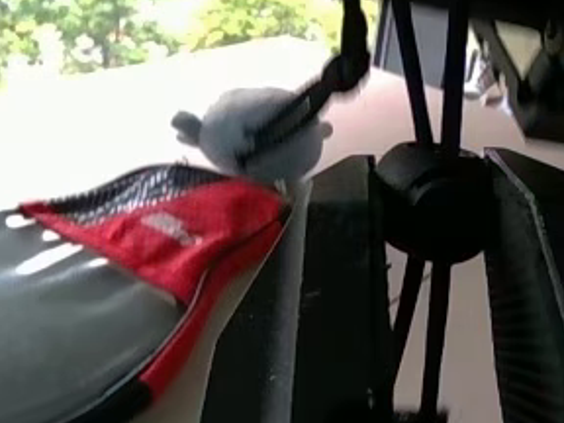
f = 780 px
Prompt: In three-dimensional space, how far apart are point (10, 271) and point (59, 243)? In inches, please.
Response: 1.1 inches

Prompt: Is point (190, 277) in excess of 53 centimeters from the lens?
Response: no

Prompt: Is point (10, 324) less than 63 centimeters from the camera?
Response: yes

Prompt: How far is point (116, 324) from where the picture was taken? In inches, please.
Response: 14.0 inches

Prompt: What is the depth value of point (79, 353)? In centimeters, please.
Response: 34.1 centimeters

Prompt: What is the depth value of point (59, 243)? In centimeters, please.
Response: 40.8 centimeters

